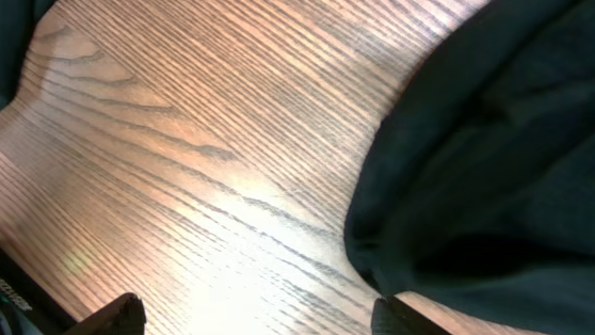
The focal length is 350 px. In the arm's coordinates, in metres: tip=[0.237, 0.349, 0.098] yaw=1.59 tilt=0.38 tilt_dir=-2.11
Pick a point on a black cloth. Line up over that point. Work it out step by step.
Black cloth: pixel (475, 219)
Spot straight below the gripper: (319, 208)
Offset right in the image ≈ 0.075 m
Offset up in the image ≈ 0.004 m
Image right, in the arm's axes = (cos(yaw), sin(yaw)) = (cos(1.59), sin(1.59)) = (-0.019, 1.000)
Image up, in the arm's axes = (-sin(yaw), cos(yaw)) = (-1.000, -0.019)
Move = offset right * image right + offset up * image up = 0.075 * (-0.019, 1.000) + 0.004 * (-1.000, -0.019) = (-0.005, 0.075) m
Target = tip + move = (0.237, 0.349) + (-0.005, 0.075) = (0.232, 0.424) m
Length of the move = sqrt((-0.005)^2 + 0.075^2) = 0.075 m
Lined up already (within 0.02 m)? 0.075 >= 0.02, so no
